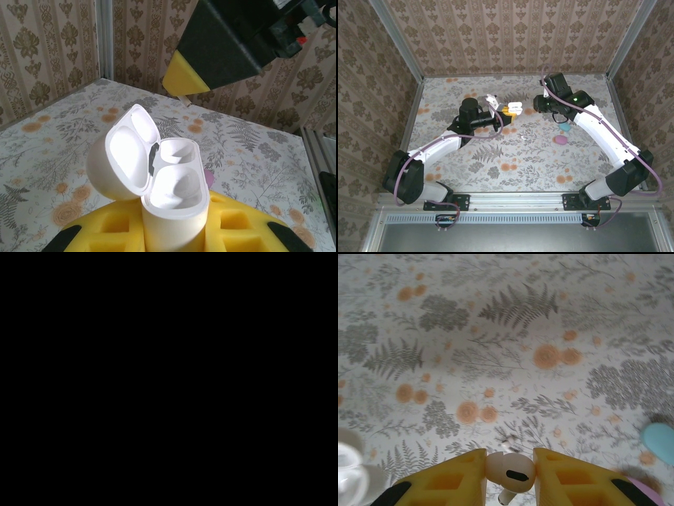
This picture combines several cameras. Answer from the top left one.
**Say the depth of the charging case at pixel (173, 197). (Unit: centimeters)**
Roughly 6.7 cm.

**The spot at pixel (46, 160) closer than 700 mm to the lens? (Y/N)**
Y.

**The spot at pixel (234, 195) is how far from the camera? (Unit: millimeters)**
404 mm.

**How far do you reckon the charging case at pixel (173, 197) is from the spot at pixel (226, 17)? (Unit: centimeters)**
Best guess: 11.1 cm.

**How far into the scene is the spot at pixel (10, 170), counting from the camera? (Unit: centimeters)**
That's 38.1 cm.

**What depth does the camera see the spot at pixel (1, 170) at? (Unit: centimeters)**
Looks like 37.8 cm.

